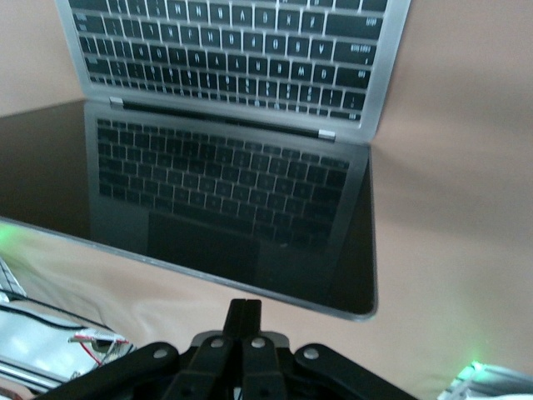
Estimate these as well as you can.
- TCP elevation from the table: 7.7 inches
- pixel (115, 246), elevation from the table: 7.6 inches
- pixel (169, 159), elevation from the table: 3.7 inches
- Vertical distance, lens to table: 11.3 inches
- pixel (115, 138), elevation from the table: 3.1 inches
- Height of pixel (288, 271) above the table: 7.2 inches
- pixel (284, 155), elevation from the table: 2.1 inches
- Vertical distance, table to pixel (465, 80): 0.0 inches
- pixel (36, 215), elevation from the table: 7.3 inches
